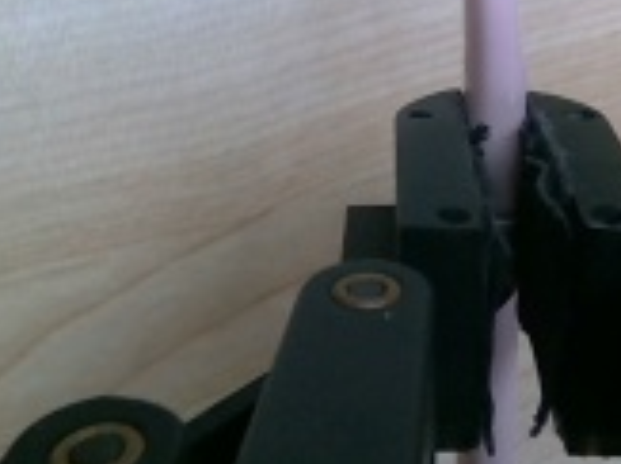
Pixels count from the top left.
The range from the camera to the point at <196, 226> is 0.145 m.
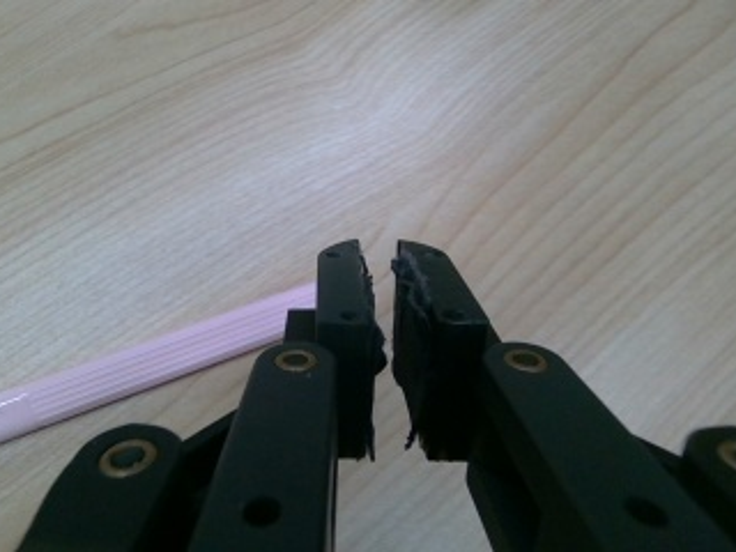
The range from the camera to the pale pink ribbed stick at <106, 380> is 0.132 m.
